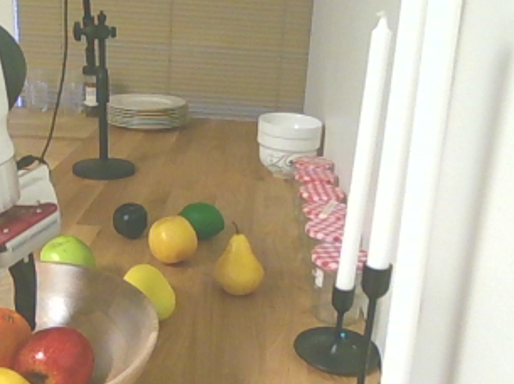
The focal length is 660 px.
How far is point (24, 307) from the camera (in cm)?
70.8
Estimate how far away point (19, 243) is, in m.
0.67
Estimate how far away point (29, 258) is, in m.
0.70
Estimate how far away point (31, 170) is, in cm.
68.4
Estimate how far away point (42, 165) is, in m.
0.70
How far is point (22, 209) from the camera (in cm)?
66.7
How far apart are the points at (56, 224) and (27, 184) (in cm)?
6.8
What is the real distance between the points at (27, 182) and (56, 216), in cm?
6.1
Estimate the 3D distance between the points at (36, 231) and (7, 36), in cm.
20.3
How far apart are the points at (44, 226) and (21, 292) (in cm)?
7.5
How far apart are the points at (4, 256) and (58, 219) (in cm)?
8.1
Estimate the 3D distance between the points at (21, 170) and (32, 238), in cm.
7.1
